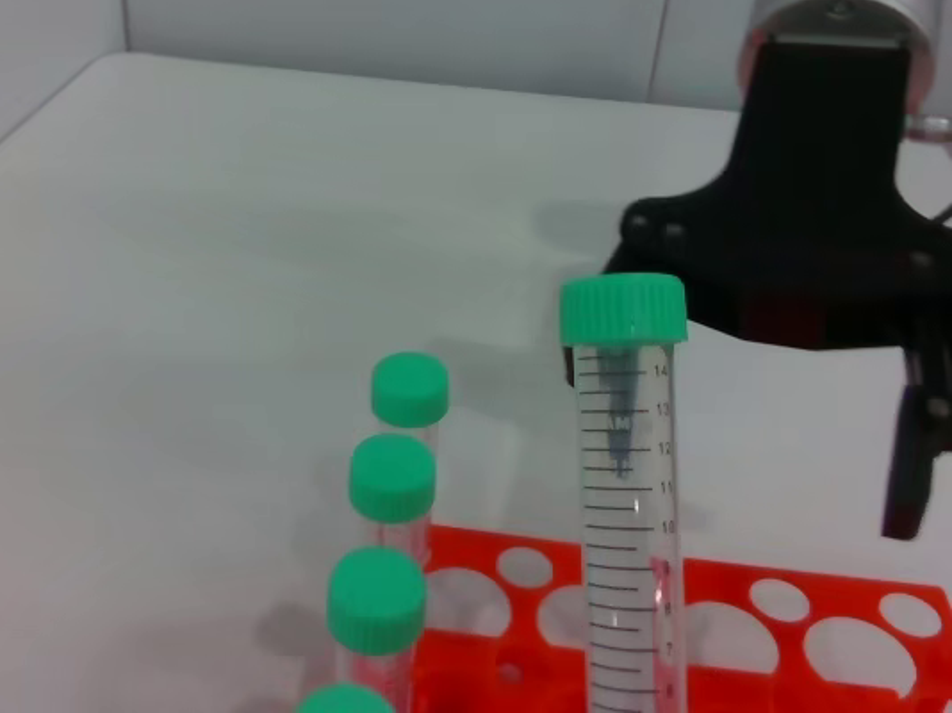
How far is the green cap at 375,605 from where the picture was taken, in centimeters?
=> 21.9 cm.
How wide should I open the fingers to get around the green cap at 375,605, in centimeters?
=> 2.0 cm.
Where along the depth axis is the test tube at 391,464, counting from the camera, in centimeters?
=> 25.4 cm.
